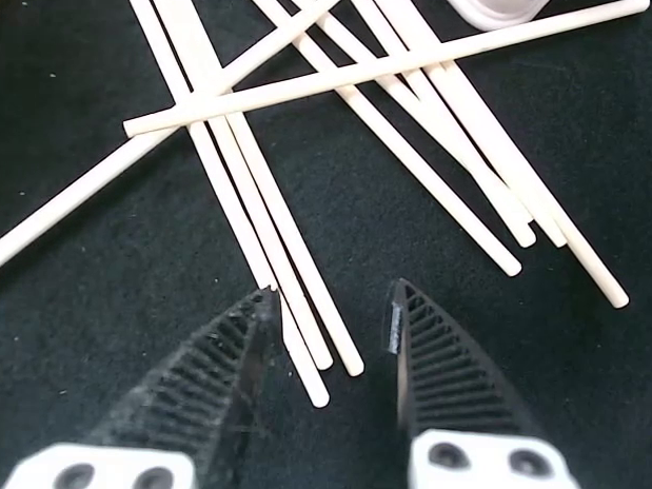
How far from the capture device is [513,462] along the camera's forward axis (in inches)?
3.11

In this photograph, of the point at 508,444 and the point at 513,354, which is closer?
the point at 508,444

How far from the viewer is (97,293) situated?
157mm

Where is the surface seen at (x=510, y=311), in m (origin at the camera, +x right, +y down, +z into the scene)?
(0.066, 0.024, 0.173)

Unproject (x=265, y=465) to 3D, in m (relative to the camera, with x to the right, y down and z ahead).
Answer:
(-0.020, 0.074, 0.163)

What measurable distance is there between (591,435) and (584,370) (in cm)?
2.4

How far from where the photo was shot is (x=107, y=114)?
157mm

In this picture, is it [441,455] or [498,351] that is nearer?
[441,455]

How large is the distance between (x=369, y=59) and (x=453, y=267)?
7.8 centimetres

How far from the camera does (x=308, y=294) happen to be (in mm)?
165

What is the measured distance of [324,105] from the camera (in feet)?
0.544

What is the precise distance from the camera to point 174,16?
0.514 ft

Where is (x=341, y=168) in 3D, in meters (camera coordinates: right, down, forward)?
(0.006, -0.027, 0.166)

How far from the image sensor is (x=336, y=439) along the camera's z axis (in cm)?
16.6

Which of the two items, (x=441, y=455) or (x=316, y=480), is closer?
(x=441, y=455)

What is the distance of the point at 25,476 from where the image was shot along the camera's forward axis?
7.4 cm

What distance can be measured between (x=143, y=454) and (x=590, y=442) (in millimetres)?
163

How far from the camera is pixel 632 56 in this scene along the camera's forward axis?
0.179 meters

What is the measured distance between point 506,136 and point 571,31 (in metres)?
0.050

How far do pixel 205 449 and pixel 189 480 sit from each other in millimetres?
10

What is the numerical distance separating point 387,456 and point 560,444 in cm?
6.4
